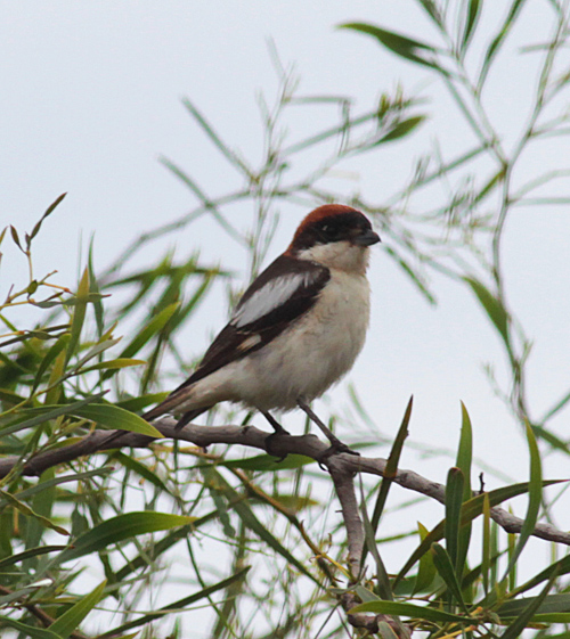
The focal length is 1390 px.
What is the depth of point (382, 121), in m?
1.04
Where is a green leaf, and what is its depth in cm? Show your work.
Location: (390, 472)
Opposite edges: (363, 565), (413, 399)
Apparent size = √((413 - 363)² + (565 - 399)²) = 173 px
Physical size ≈ 8.8 cm
Distance from the camera = focal length × physical size / apparent size = 1390 × 8.8 / 173 = 70.7 cm
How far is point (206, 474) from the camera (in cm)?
89.8
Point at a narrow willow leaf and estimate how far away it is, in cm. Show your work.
Location: (466, 486)
Opposite edges: (459, 578), (464, 404)
Apparent size = √((464 - 459)² + (578 - 404)²) = 174 px
Physical size ≈ 8.8 cm
Distance from the camera = focal length × physical size / apparent size = 1390 × 8.8 / 174 = 70.3 cm
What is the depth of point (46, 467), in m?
0.82
